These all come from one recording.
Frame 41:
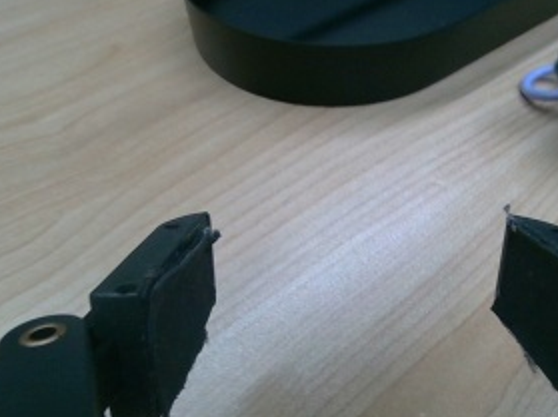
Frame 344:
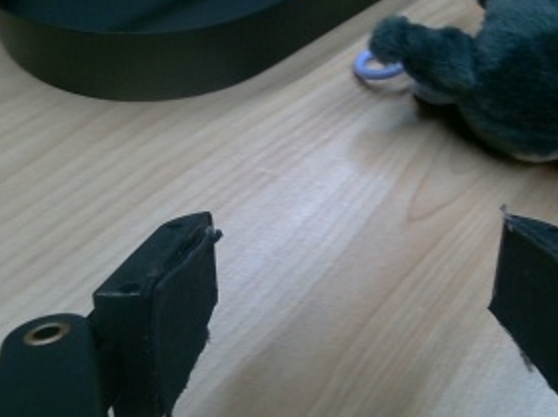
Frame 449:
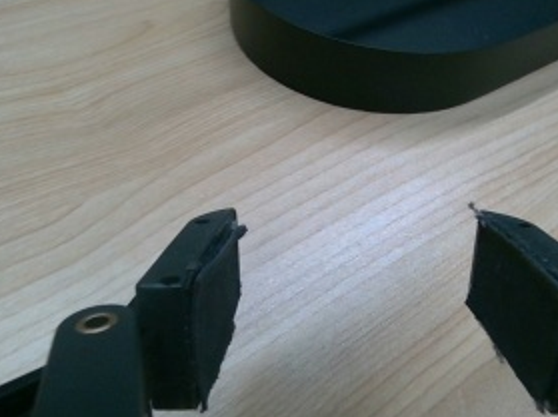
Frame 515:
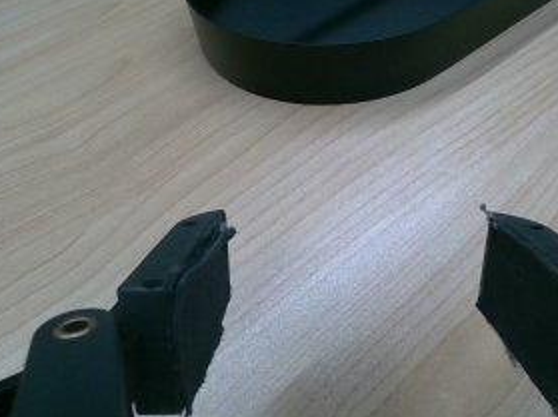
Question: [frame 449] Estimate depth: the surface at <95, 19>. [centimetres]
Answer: Approximately 22.5 centimetres.

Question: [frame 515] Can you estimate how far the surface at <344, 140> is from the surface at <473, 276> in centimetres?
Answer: Approximately 7.7 centimetres.

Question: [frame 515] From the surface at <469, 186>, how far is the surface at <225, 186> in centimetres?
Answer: Approximately 9.6 centimetres.

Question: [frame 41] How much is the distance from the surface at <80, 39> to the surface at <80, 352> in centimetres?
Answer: Approximately 22.4 centimetres.

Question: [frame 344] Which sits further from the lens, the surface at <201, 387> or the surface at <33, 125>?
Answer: The surface at <33, 125>.

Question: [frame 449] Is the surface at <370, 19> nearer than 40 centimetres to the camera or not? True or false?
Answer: True.

